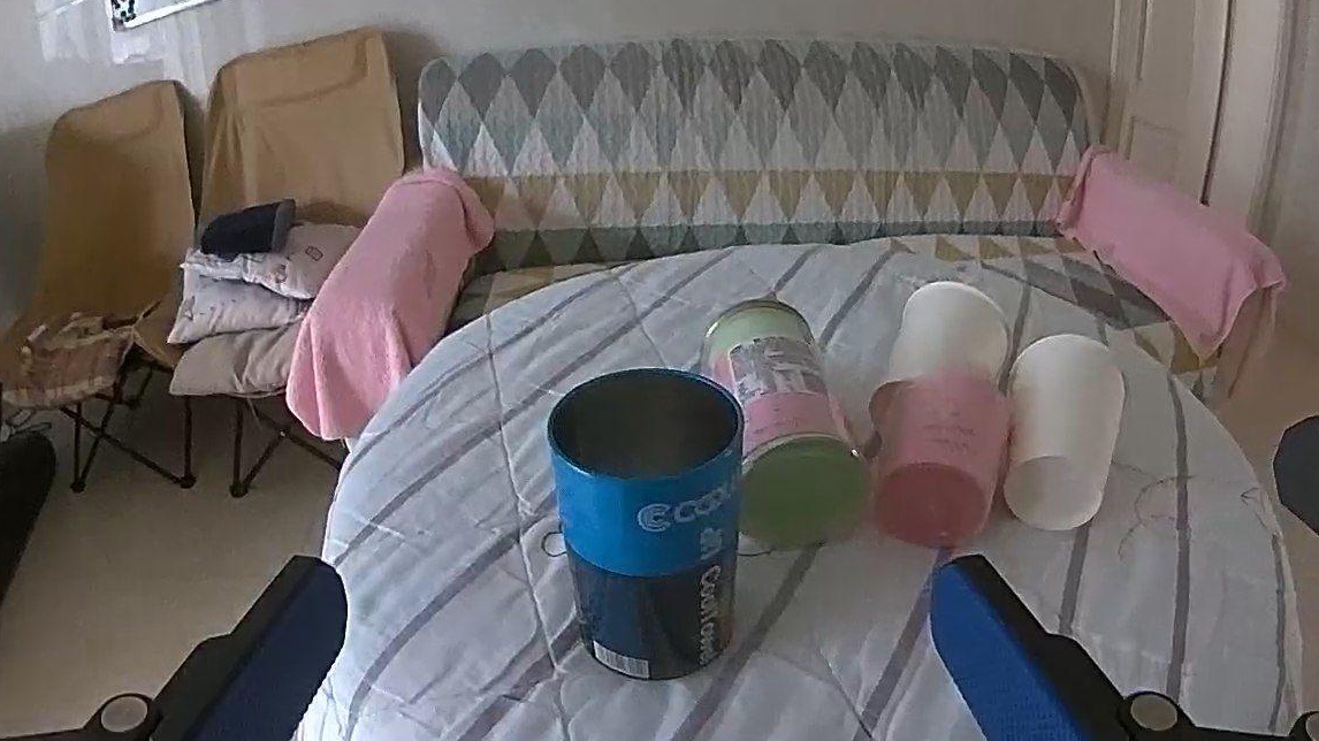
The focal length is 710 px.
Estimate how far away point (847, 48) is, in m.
1.43
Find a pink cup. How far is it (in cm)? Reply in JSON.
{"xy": [946, 427], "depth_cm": 30.4}
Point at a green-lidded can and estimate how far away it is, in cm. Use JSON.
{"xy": [806, 470], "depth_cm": 29.4}
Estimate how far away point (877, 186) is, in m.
1.44
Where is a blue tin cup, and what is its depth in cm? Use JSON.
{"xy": [646, 449], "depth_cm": 26.8}
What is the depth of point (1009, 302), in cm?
50.3
